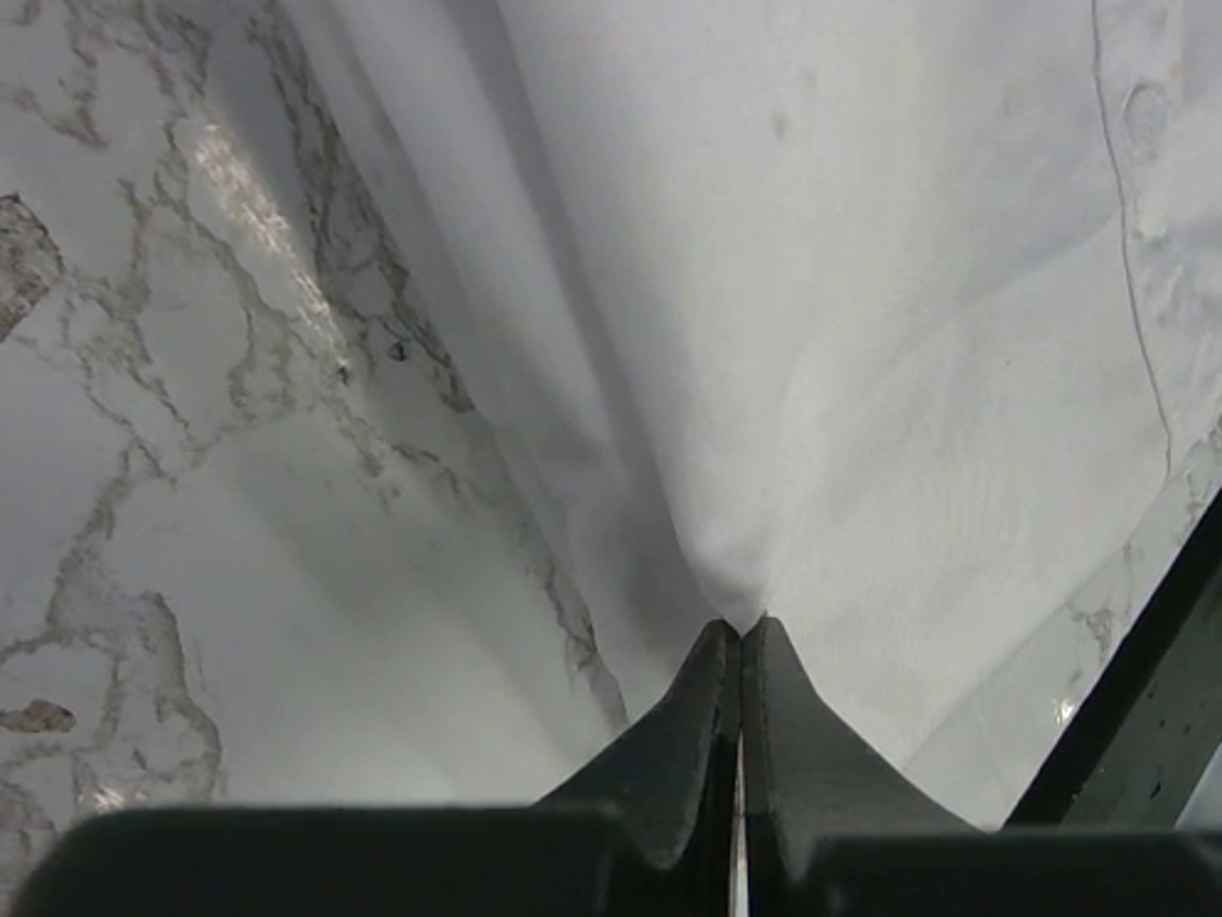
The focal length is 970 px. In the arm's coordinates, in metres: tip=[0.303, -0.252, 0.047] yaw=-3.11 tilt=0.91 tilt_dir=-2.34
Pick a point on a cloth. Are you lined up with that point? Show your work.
Cloth: at (849, 256)
Spot straight below the gripper: (662, 604)
Error right in the image ≈ 0.035 m
Error up in the image ≈ 0.056 m
Image right, in the arm's axes = (cos(yaw), sin(yaw)) = (cos(-3.11), sin(-3.11)) = (-1.000, -0.032)
Image up, in the arm's axes = (-sin(yaw), cos(yaw)) = (0.032, -1.000)
Move = error right × image right + error up × image up = 0.035 × (-1.000, -0.032) + 0.056 × (0.032, -1.000) = (-0.033, -0.057) m
New position = tip + move = (0.303, -0.252) + (-0.033, -0.057) = (0.270, -0.309) m
Distance to move = √((-0.033)² + (-0.057)²) = 0.066 m
Lined up (within 0.02 m)? 0.066 ≥ 0.02, so no
